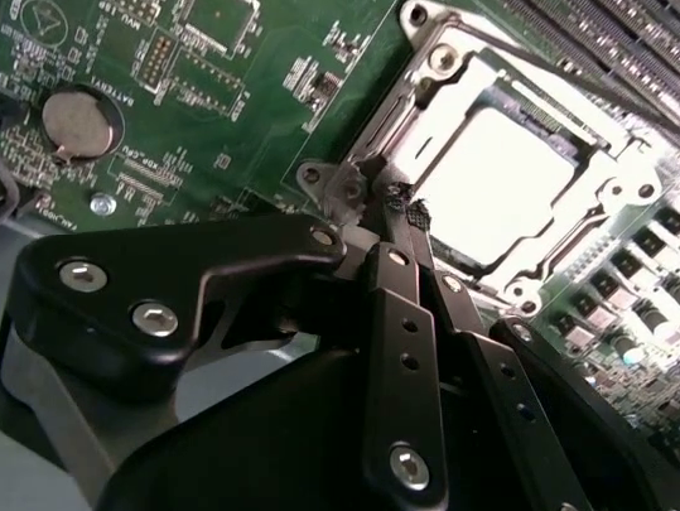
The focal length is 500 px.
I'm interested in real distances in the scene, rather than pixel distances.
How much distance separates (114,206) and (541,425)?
14.5cm

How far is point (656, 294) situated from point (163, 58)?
18.6 cm

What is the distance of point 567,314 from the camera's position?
0.609 feet

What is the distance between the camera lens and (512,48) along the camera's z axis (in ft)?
0.448

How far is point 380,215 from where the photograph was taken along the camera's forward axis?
0.144 m

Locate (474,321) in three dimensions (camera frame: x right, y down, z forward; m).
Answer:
(0.031, 0.015, 0.113)

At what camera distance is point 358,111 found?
0.489 feet

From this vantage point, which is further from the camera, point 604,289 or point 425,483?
point 604,289

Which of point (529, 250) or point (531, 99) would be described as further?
point (529, 250)

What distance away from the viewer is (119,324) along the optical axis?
0.070 metres

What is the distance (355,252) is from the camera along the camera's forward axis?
123 mm

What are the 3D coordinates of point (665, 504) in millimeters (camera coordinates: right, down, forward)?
(53, 40, 78)

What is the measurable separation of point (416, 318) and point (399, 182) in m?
0.066

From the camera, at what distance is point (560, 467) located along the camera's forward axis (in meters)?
0.073

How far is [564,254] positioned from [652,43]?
0.068 metres

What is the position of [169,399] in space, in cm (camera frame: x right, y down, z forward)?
(-2.5, 2.1, 7.5)

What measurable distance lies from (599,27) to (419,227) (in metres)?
0.074

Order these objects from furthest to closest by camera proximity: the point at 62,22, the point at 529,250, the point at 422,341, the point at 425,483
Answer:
the point at 529,250 → the point at 62,22 → the point at 422,341 → the point at 425,483

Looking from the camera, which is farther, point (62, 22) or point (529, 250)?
point (529, 250)

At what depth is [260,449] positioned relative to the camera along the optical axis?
0.066m

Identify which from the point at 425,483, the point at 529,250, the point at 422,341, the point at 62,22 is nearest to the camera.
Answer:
the point at 425,483

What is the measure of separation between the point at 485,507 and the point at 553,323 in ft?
0.438

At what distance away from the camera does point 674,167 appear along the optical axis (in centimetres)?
15.5
